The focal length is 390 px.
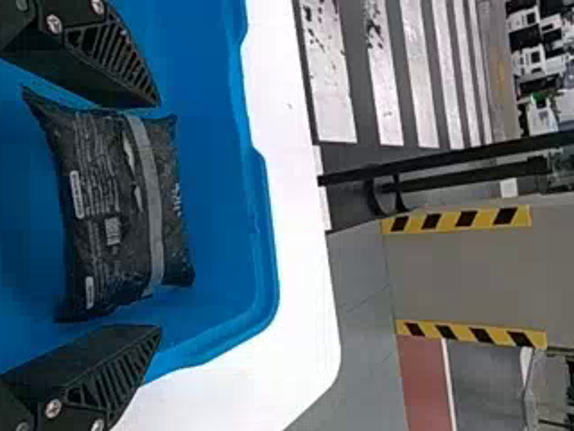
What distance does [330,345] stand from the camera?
0.45m

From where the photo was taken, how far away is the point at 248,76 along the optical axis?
37.8 centimetres

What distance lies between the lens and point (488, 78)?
574.5 centimetres

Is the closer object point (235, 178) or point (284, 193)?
point (235, 178)

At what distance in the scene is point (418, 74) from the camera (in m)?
3.17

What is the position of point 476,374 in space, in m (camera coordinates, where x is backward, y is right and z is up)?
(-3.506, 1.746, -1.465)

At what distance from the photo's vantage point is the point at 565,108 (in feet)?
20.71

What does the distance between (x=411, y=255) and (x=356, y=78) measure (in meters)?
1.08

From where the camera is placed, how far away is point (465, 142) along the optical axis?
4232 millimetres

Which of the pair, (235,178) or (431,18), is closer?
(235,178)

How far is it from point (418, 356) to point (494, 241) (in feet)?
3.44

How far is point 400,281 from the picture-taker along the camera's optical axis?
2.29m

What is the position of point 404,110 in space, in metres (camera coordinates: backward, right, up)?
(-2.826, 0.867, 0.772)

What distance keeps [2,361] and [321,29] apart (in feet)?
6.85

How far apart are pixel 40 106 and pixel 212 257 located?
138 millimetres

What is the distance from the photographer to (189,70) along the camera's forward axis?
0.28 meters

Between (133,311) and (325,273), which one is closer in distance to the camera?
(133,311)

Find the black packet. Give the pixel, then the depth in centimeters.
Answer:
[117,212], 20.7 centimeters
